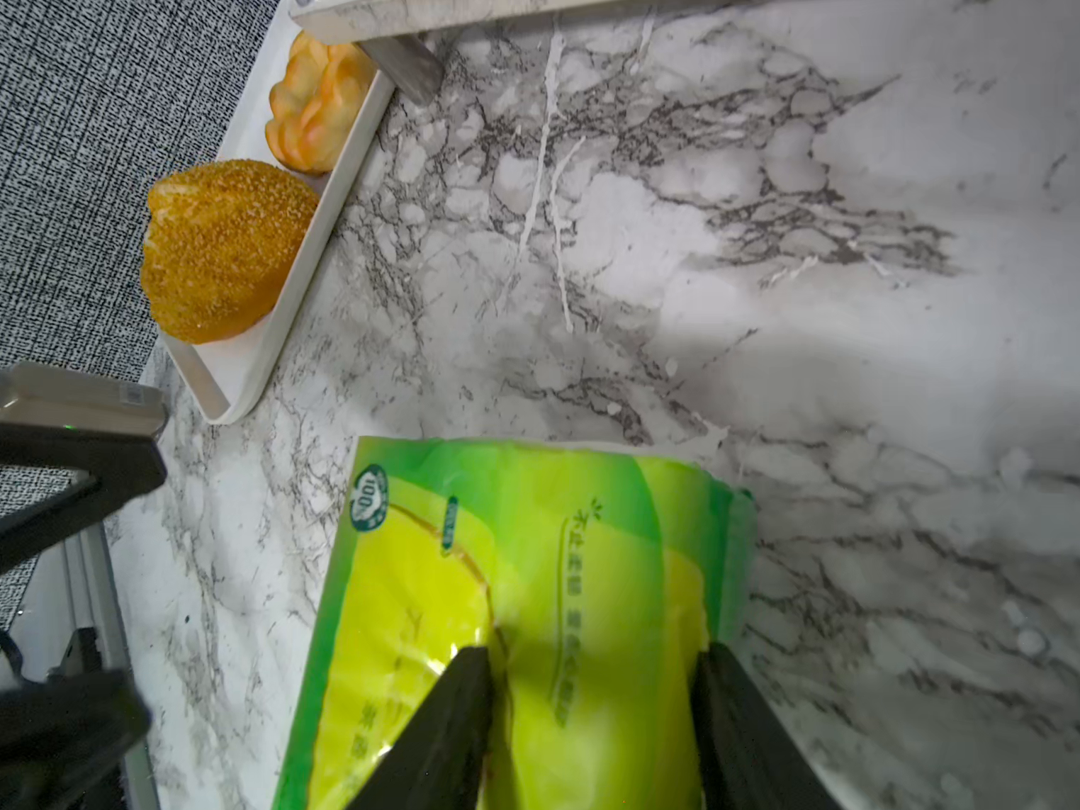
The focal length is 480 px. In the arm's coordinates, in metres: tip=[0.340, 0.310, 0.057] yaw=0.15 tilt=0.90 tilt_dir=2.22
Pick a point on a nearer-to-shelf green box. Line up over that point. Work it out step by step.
Nearer-to-shelf green box: pixel (518, 569)
Where the gripper would land: (595, 678)
Gap right in the picture ≈ -0.006 m
Gap up in the picture ≈ 0.019 m
Picture right, in the arm's axes = (cos(yaw), sin(yaw)) = (cos(0.15), sin(0.15)) = (0.989, 0.149)
Picture up, in the arm's axes = (-sin(yaw), cos(yaw)) = (-0.149, 0.989)
Move = gap right × picture right + gap up × picture up = -0.006 × (0.989, 0.149) + 0.019 × (-0.149, 0.989) = (-0.009, 0.018) m
Target = tip + move = (0.340, 0.310) + (-0.009, 0.018) = (0.331, 0.328) m
Length of the move = √((-0.009)² + 0.018²) = 0.02012 m
Lined up already (within 0.02 m)? 0.02012 ≥ 0.02, so no
